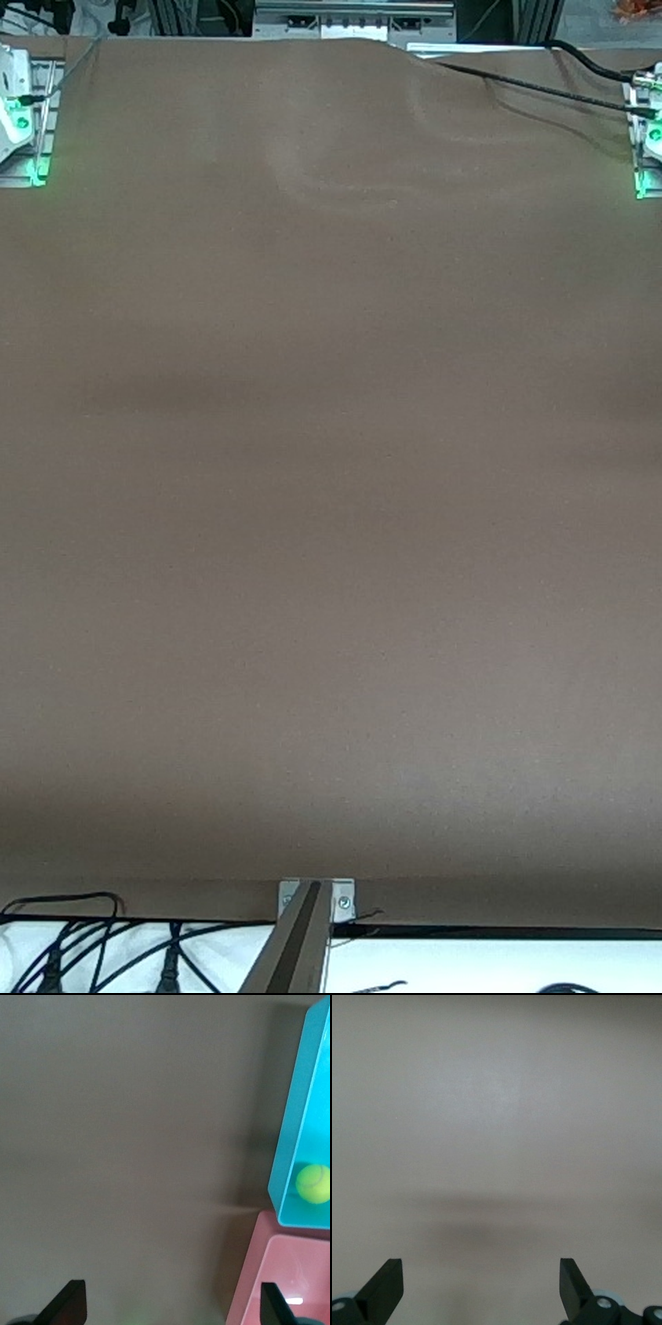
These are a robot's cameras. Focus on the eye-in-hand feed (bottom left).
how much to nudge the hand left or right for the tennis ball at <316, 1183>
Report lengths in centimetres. 20.2 centimetres to the right.
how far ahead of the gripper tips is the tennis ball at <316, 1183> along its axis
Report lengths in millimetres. Approximately 300 millimetres.
